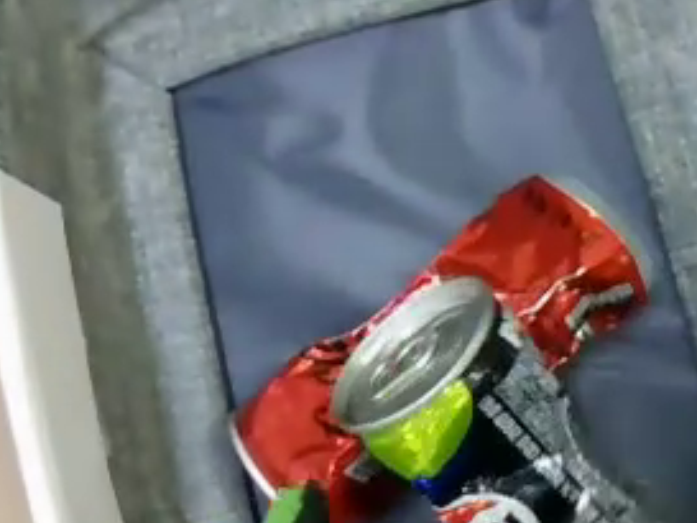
depth from camera for the red can at pixel (534, 258)
Use cm.
24.9 centimetres.
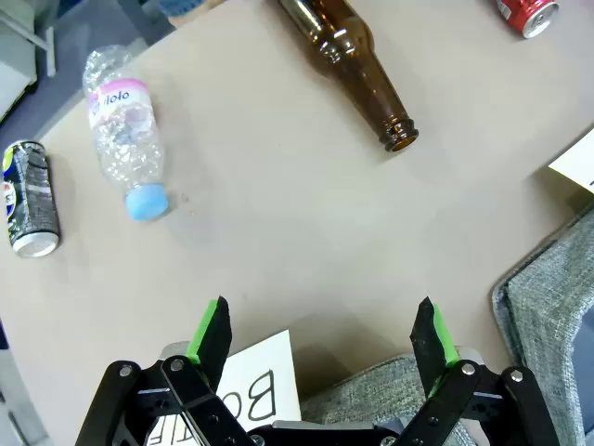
depth from camera for the spot at pixel (97, 397)
Use cm.
7.8 centimetres.
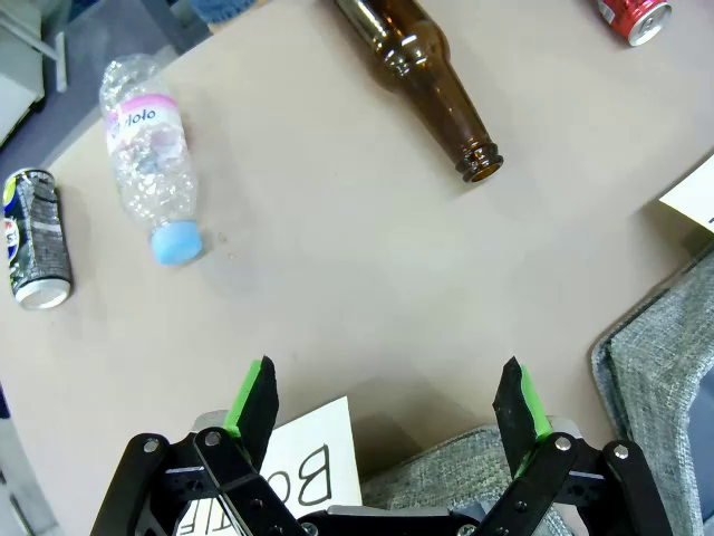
depth from camera for the spot at pixel (399, 286)
Use cm.
22.2 centimetres.
